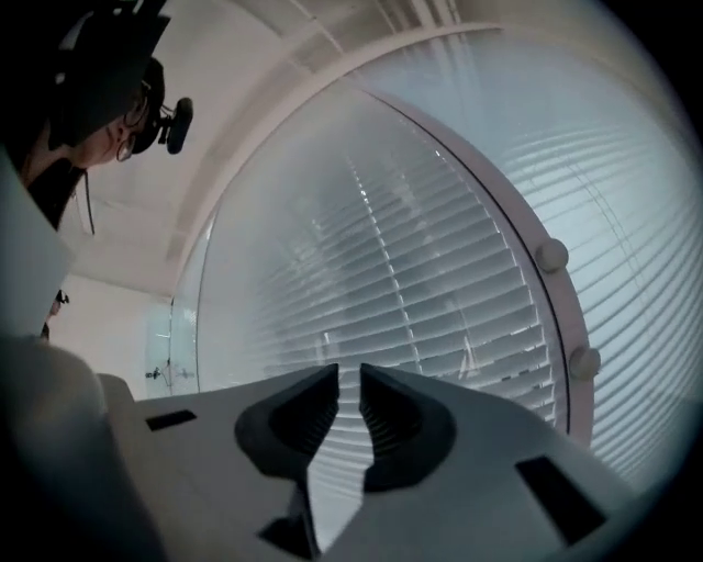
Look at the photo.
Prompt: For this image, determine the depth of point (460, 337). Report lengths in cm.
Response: Around 16.1 centimeters.

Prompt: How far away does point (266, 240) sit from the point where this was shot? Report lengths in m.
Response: Around 0.401 meters.

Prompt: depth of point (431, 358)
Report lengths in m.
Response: Around 0.171 meters.

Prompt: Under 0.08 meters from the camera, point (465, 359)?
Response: No.

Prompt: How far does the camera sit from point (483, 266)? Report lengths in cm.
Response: Around 16.6 centimeters.

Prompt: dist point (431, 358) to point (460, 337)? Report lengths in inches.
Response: Around 1.6 inches.

